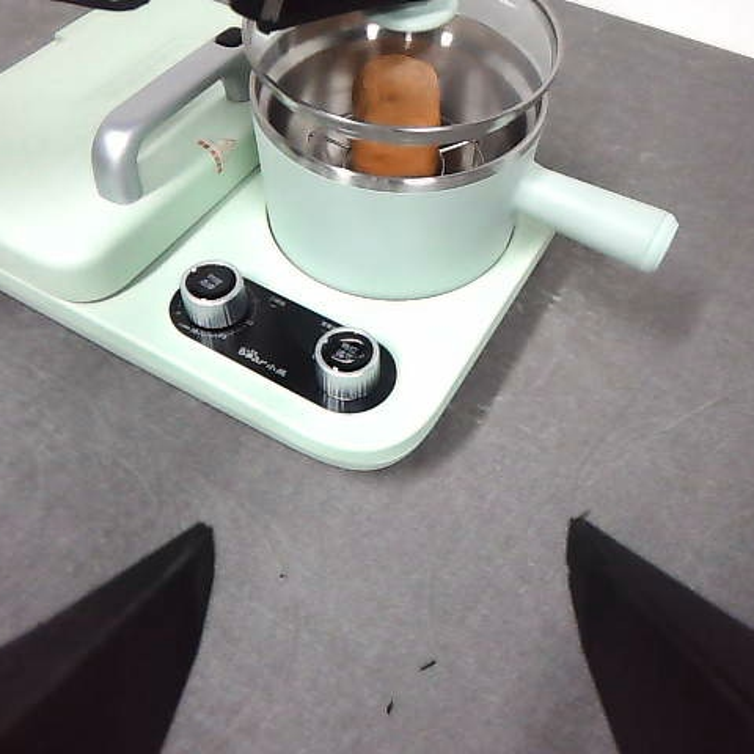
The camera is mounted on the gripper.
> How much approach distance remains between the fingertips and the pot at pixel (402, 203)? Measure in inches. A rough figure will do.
About 10 inches.
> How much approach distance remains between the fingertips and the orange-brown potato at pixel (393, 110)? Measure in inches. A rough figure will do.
About 11 inches.
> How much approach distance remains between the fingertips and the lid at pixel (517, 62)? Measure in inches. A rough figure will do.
About 13 inches.
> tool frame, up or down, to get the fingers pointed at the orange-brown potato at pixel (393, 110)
Up.
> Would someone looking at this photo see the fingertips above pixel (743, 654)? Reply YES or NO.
YES.
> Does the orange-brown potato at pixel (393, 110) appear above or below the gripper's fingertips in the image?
Above.
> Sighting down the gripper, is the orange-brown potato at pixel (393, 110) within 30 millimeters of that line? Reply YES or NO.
NO.
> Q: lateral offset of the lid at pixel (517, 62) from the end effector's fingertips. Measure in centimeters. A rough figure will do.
7 centimeters to the right.
